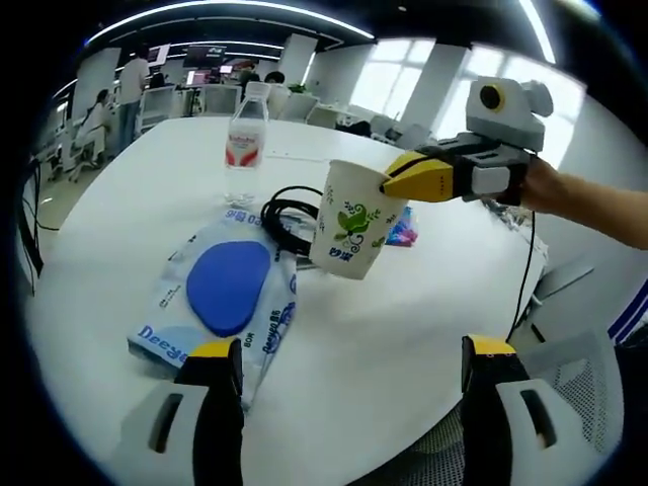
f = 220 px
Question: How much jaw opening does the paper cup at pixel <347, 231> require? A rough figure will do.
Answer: 6 centimetres

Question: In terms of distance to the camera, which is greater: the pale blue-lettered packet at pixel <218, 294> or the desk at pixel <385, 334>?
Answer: The desk

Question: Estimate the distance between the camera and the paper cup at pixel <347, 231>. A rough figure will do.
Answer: 16 centimetres

